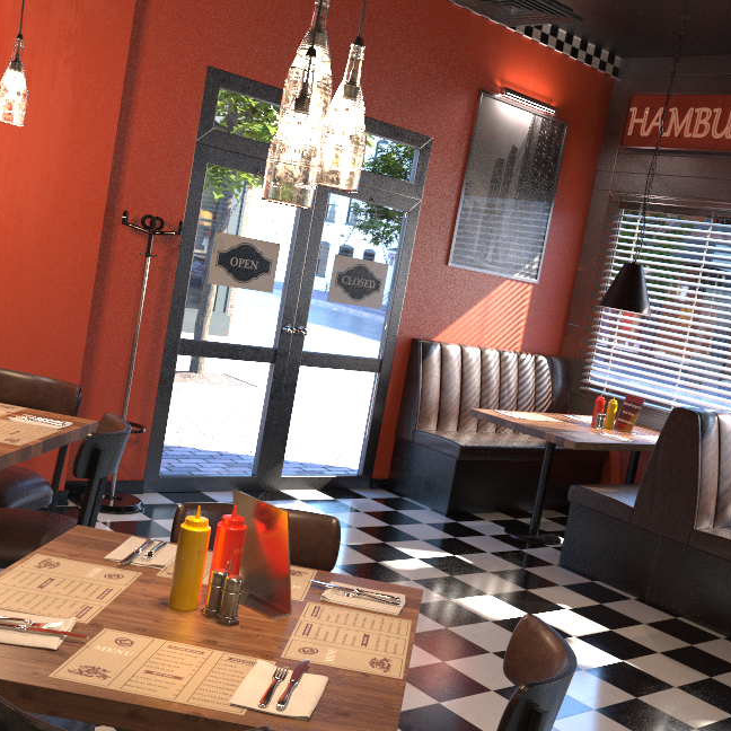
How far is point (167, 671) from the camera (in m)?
1.947
